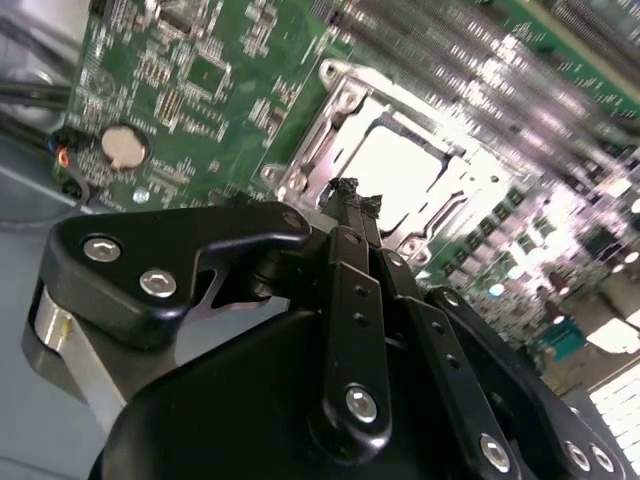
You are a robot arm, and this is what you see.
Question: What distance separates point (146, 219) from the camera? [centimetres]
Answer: I'd estimate 8.6 cm.

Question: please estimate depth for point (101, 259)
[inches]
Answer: 2.8 in or so.

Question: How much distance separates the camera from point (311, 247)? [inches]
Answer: Maybe 4.6 in.

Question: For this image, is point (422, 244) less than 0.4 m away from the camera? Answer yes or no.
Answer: yes

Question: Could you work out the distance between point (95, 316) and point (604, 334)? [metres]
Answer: About 0.236 m.

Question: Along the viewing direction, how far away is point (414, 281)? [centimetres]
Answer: Its depth is about 11.8 cm.

